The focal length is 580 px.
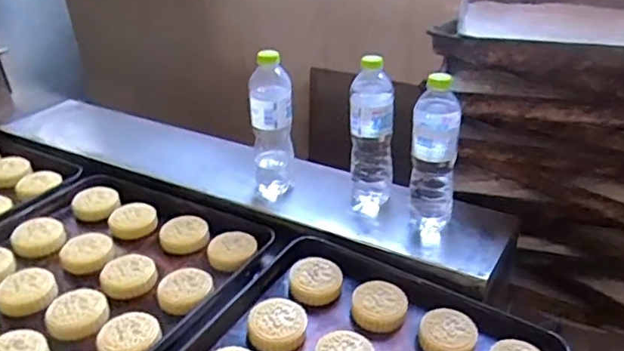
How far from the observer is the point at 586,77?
2.814 feet

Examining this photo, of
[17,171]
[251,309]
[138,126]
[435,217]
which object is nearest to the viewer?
[251,309]

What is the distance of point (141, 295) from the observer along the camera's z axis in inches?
31.78

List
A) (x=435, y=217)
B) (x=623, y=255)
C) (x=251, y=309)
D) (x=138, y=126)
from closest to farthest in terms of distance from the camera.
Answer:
(x=251, y=309) → (x=435, y=217) → (x=623, y=255) → (x=138, y=126)

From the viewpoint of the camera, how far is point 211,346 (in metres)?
0.701

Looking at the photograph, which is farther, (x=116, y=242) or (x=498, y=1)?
(x=498, y=1)

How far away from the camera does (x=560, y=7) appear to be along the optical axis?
111.7 centimetres

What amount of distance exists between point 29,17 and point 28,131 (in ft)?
0.740

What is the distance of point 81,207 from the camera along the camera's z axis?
978 mm

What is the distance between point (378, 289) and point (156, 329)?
0.284 meters

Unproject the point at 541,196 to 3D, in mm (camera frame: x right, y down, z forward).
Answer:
(397, 36, 975)

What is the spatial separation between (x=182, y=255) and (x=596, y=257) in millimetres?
687

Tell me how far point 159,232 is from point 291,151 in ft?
0.800

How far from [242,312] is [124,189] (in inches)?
15.53

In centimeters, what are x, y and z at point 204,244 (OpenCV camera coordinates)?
(-16.3, 10.6, 90.1)

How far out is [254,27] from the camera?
1.951 meters

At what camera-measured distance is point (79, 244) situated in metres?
0.868

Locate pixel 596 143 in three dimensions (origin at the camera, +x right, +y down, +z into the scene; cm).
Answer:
(46.2, -5.3, 91.1)

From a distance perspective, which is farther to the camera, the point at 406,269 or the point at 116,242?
the point at 116,242

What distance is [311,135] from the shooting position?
174.9 cm

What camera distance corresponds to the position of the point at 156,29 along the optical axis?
202.1 cm

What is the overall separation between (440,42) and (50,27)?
78.8 cm

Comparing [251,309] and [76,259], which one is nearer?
[251,309]
